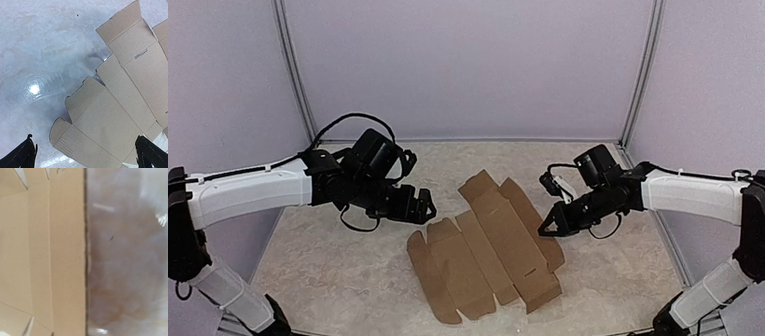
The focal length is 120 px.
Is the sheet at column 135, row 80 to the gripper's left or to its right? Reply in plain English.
Confirmed: right.
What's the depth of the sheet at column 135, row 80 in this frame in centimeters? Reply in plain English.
23.3 centimeters from the camera.
